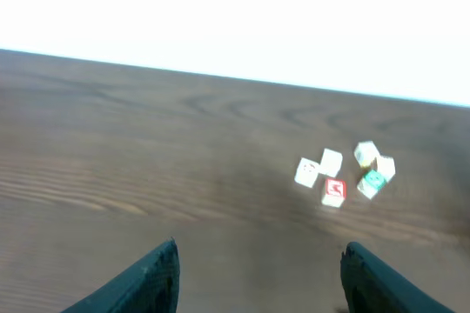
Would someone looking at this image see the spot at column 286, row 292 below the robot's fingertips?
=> Yes.
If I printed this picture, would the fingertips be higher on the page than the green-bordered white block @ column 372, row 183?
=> No.
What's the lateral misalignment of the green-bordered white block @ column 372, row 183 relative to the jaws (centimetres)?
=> The sideways correction needed to align the end effector with the green-bordered white block @ column 372, row 183 is 17.9 centimetres to the right.
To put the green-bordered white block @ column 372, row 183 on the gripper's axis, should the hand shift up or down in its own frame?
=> For pointing at the green-bordered white block @ column 372, row 183, the required vertical shift in the end effector's frame is down.
